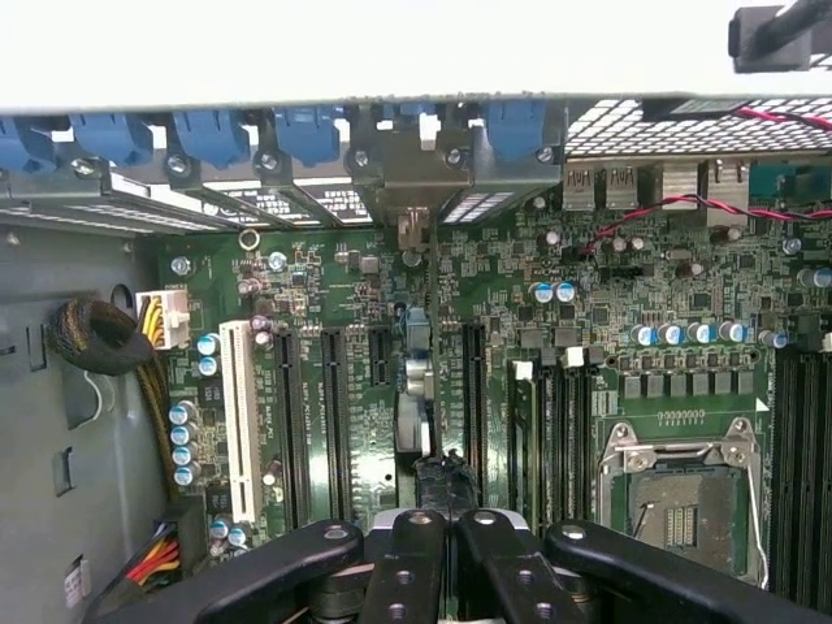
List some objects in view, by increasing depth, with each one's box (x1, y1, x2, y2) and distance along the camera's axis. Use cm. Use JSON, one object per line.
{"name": "blue plastic clip", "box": [70, 113, 153, 166], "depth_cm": 10.0}
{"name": "blue plastic clip", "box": [274, 107, 342, 166], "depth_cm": 10.0}
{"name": "blue plastic clip", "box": [173, 110, 251, 169], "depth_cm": 10.0}
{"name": "blue plastic clip", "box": [485, 100, 546, 161], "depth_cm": 10.2}
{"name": "white power connector", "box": [135, 290, 190, 351], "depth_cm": 20.5}
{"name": "white PCI slot", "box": [220, 321, 263, 523], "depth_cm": 21.4}
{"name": "blue capacitor", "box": [196, 333, 220, 356], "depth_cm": 21.7}
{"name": "blue capacitor", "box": [198, 356, 218, 377], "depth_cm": 21.7}
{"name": "blue capacitor", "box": [555, 282, 576, 303], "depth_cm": 21.9}
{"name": "blue capacitor", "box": [169, 424, 196, 446], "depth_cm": 22.0}
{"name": "blue capacitor", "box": [172, 443, 196, 465], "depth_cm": 22.0}
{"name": "blue capacitor", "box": [174, 463, 202, 486], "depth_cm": 22.1}
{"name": "black memory slot", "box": [320, 328, 352, 521], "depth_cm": 22.4}
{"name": "black memory slot", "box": [368, 326, 391, 386], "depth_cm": 22.4}
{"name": "black memory slot", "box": [274, 330, 311, 530], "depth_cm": 22.6}
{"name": "green motherboard", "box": [159, 199, 832, 585], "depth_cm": 22.6}
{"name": "black memory slot", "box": [462, 322, 488, 506], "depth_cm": 22.6}
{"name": "black memory slot", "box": [770, 348, 832, 614], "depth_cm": 23.8}

